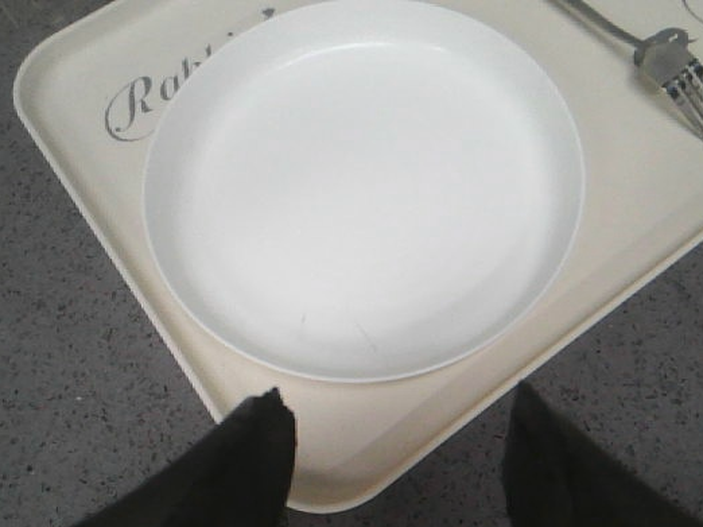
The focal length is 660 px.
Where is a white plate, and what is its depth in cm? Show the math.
Pixel: (362, 192)
Edge pixels: (144, 190), (582, 190)
Size in pixels = 582 - 144 = 438 px
Real size ≈ 18.4 cm
Depth = focal length × real size / size in pixels = 660 × 18.4 / 438 = 27.7 cm
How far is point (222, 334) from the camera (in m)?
0.25
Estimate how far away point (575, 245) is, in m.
0.28
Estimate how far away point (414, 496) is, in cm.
24.6
